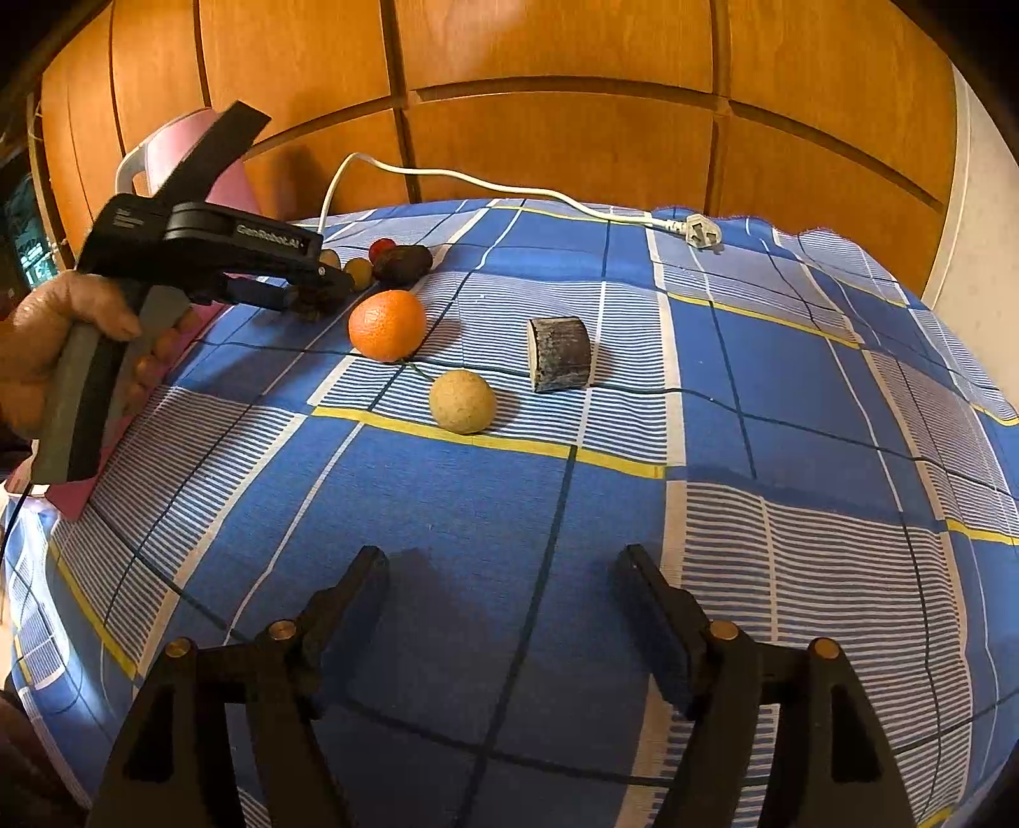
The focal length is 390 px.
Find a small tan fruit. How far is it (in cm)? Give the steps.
Position in the image: (462, 400)
Endpoints: (429, 401), (496, 401)
Size in the image = 496 − 429 = 67 px
Real size ≈ 2.7 cm
Depth = focal length × real size ÷ size in the image = 390 × 2.7 ÷ 67 = 15.7 cm
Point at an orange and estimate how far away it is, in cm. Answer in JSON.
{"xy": [387, 326], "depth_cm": 17.8}
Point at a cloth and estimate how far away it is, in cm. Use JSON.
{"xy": [812, 458], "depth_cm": 13.9}
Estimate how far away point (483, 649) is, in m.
0.102
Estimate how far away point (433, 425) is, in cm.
16.6
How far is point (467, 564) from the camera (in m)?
0.121
